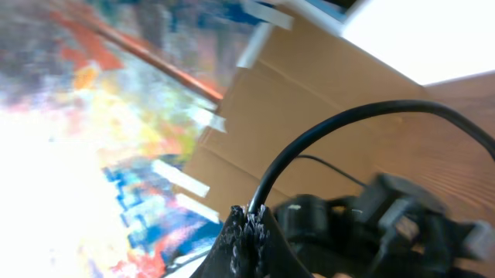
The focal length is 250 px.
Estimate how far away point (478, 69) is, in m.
0.669
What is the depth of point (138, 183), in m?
0.984
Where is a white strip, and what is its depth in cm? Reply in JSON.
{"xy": [168, 172], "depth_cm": 97.6}
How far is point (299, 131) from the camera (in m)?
0.946
